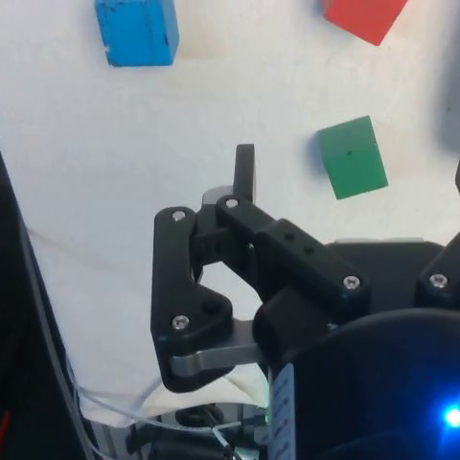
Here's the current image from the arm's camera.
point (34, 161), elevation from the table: 0.0 cm.
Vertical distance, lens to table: 48.5 cm.
